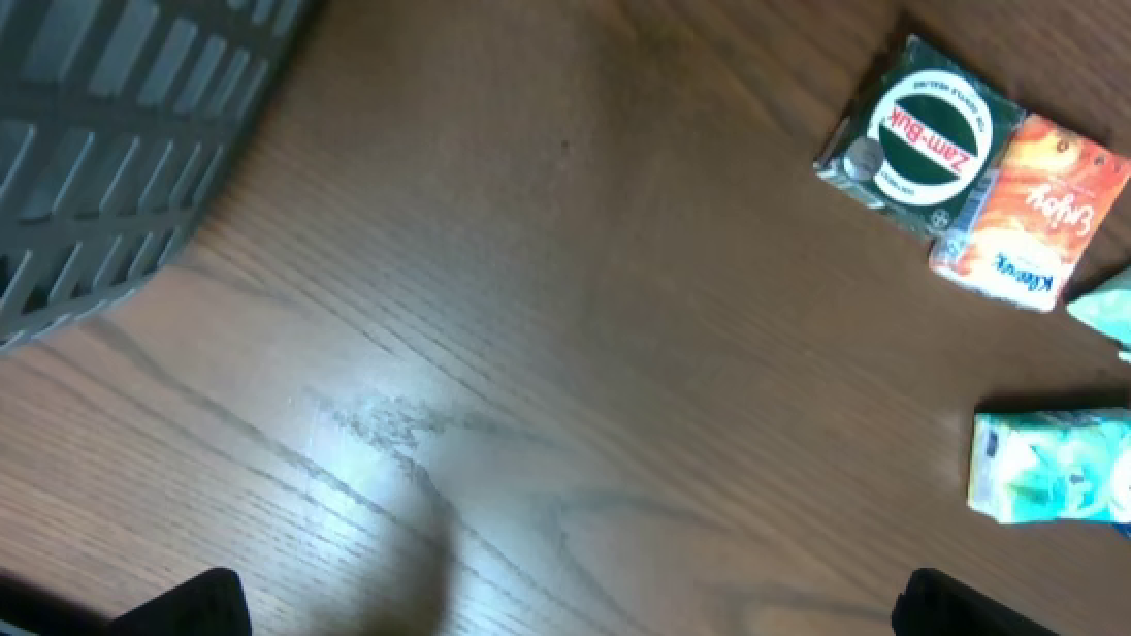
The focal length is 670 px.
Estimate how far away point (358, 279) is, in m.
0.32
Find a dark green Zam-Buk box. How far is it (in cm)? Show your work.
Location: (921, 135)
Edges: (858, 99), (985, 184)
Apparent size = sqrt((985 - 858)^2 + (184 - 99)^2) = 153 px
True size: about 6.7 cm
Distance = focal length * true size / apparent size = 670 * 6.7 / 153 = 29.3 cm
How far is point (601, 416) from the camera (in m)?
0.34
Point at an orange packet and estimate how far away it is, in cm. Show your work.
Location: (1008, 250)
Edges: (978, 182), (1086, 246)
Apparent size = sqrt((1086 - 978)^2 + (246 - 182)^2) = 126 px
True size: about 5.5 cm
Distance = focal length * true size / apparent size = 670 * 5.5 / 126 = 29.2 cm
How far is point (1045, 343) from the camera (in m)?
0.33
